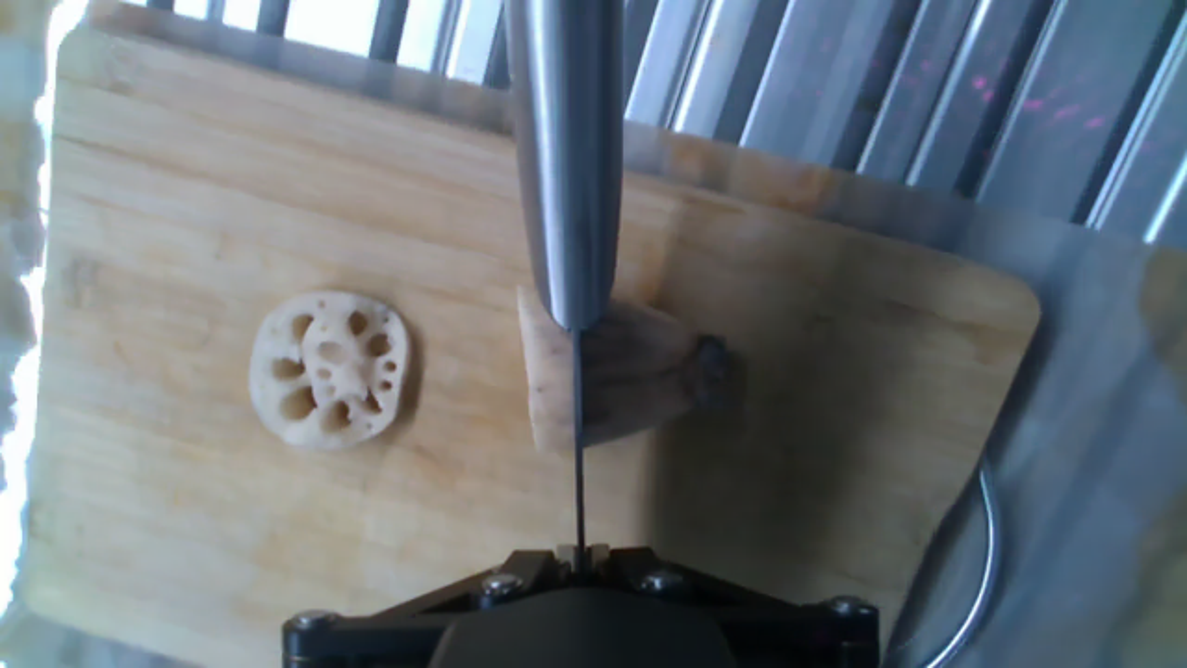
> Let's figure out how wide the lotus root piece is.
Looks like 5.1 centimetres.
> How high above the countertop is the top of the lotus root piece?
It reaches 3.8 centimetres.
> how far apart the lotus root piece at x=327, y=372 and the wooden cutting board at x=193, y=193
About 7.7 centimetres, straight-line.
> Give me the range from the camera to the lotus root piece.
About 28.8 centimetres from the camera.
